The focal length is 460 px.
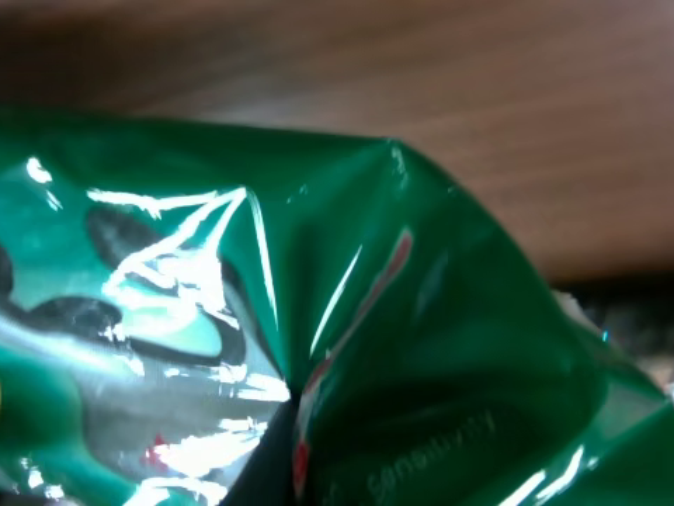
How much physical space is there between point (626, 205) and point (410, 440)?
0.417ft

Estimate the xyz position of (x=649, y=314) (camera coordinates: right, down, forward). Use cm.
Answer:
(14.1, 2.8, 20.6)

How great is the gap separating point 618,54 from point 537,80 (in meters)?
0.017

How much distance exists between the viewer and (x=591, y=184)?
0.473 feet

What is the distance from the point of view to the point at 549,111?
11.7 cm

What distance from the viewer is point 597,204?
15.3 cm

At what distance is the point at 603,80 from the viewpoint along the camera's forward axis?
0.109 meters

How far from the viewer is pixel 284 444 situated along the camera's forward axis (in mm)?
71

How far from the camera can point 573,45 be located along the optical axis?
0.330ft

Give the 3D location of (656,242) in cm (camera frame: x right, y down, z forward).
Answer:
(12.3, -0.4, 17.6)

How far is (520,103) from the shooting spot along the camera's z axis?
0.376 feet

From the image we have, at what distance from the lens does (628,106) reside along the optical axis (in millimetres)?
116

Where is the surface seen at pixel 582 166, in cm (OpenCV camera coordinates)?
(7.3, -2.6, 13.6)

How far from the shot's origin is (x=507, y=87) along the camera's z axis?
11.1cm
